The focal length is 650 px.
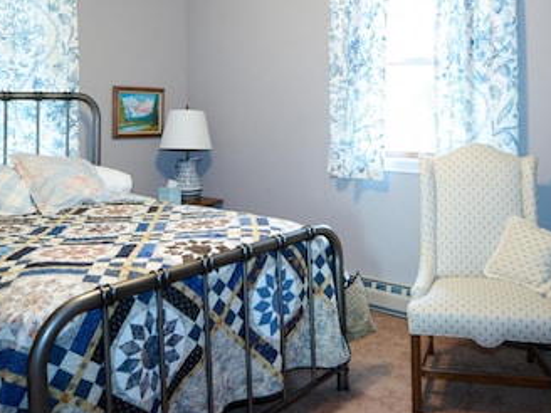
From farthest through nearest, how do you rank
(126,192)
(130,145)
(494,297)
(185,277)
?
(130,145), (126,192), (494,297), (185,277)

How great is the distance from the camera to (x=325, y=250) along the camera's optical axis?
273cm

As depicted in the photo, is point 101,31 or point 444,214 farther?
point 101,31

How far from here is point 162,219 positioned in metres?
2.96

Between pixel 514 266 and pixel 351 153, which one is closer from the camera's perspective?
pixel 514 266

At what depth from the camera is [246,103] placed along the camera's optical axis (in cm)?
461

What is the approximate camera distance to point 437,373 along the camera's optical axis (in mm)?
2673

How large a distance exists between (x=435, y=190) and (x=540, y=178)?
0.58m

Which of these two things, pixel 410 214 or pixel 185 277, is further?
pixel 410 214

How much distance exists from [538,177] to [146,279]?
227 centimetres

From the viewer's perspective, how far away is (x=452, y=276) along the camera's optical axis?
120 inches

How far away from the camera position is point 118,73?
14.7ft

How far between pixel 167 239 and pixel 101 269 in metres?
0.46

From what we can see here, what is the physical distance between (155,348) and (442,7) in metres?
2.46

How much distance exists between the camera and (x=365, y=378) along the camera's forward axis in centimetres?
299

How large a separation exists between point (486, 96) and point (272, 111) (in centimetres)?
158

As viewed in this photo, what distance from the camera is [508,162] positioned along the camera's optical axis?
3098mm

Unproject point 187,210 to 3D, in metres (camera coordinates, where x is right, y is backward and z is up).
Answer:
(-0.43, -3.18, -0.02)

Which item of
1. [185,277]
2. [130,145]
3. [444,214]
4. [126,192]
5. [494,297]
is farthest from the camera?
[130,145]

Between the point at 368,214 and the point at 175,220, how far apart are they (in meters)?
1.52

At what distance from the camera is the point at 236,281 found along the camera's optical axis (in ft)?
7.52

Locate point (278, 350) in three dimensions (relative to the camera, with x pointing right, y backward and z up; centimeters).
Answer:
(1, -247, -55)

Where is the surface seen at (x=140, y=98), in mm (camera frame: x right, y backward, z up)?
(-944, -4608, 757)
